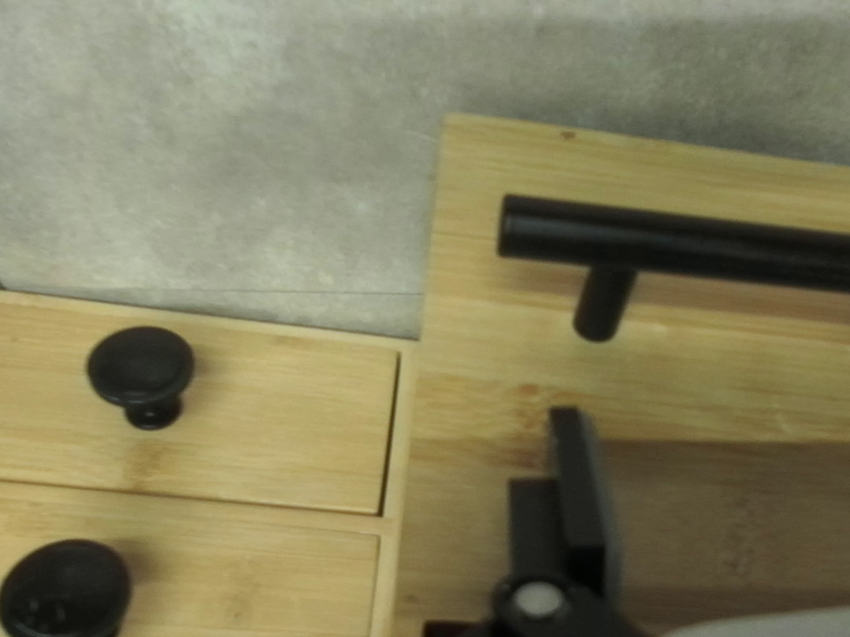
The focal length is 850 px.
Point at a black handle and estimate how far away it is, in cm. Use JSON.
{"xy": [143, 355], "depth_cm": 25.7}
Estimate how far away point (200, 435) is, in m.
0.266
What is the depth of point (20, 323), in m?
0.286
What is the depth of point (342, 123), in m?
0.248
